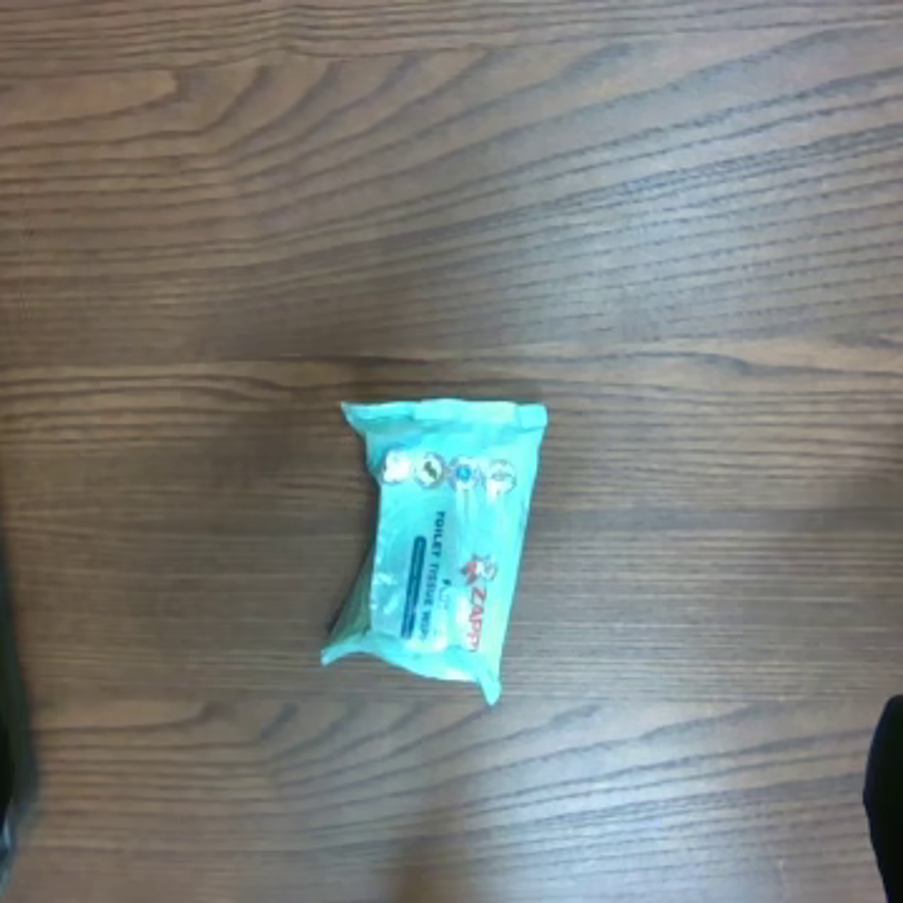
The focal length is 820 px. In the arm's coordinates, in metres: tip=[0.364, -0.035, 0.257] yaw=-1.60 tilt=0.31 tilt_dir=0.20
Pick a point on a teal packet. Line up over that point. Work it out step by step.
Teal packet: at (452, 450)
Going straight down, the gripper lands at: (468, 440)
Gap right in the image ≈ -0.006 m
Gap up in the image ≈ -0.004 m
Image right, in the arm's axes = (cos(yaw), sin(yaw)) = (cos(-1.60), sin(-1.60)) = (-0.029, -1.000)
Image up, in the arm's axes = (-sin(yaw), cos(yaw)) = (1.000, -0.029)
Move = gap right × image right + gap up × image up = -0.006 × (-0.029, -1.000) + (-0.004) × (1.000, -0.029) = (-0.004, 0.006) m
Goal = tip + move = (0.364, -0.035) + (-0.004, 0.006) = (0.360, -0.029) m
Length of the move = √((-0.004)² + 0.006²) = 0.007 m
Already lined up (within 0.02 m)? 0.007 < 0.02, so yes
